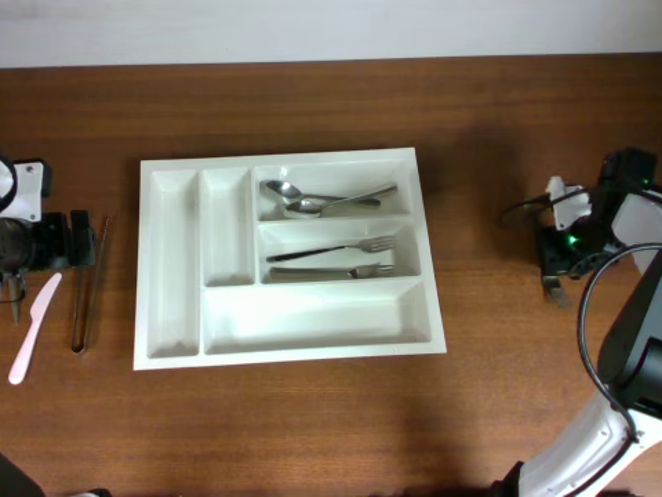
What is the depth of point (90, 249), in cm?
73.6
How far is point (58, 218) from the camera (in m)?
0.717
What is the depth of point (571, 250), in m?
0.839
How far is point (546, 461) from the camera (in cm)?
65.5
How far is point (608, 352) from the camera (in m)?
0.553
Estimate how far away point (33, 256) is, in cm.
69.1
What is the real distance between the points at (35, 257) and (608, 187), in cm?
64.9
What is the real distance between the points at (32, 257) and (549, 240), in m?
0.668
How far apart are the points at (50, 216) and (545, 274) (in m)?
0.653
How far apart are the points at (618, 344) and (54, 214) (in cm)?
58.8
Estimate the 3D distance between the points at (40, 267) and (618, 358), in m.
0.595
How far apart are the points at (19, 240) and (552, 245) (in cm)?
68.0
